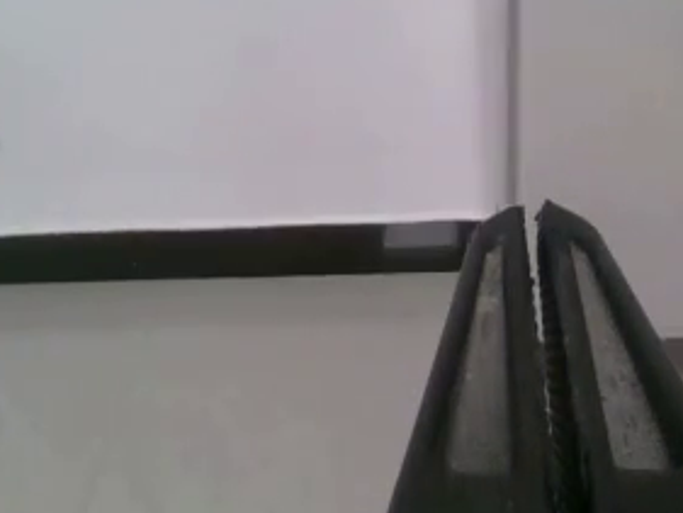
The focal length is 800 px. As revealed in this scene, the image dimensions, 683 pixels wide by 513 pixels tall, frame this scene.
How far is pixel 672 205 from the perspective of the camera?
19.58 inches

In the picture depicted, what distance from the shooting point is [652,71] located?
441 millimetres

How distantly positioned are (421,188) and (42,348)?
0.39 metres

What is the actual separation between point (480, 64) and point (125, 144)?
33.3cm

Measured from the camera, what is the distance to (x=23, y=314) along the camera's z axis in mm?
838

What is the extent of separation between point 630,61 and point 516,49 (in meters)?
0.07

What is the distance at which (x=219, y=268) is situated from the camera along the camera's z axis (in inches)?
32.45

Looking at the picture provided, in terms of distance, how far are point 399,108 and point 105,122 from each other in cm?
26.6

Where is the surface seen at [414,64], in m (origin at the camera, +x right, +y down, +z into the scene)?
(0.064, -0.167, 0.690)

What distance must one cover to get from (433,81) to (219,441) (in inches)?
14.25

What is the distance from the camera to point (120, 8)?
2.270 ft

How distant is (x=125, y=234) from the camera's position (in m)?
0.81

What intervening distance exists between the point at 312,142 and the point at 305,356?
0.20m

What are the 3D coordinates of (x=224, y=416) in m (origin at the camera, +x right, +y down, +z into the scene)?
(-0.100, 0.141, 0.715)

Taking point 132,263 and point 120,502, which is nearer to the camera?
point 120,502

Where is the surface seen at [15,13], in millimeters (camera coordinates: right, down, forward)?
(-266, -202, 705)

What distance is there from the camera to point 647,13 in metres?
0.42

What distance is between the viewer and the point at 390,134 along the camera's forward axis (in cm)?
73.2

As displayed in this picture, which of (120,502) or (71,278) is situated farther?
(71,278)

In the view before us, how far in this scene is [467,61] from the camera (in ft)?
2.24
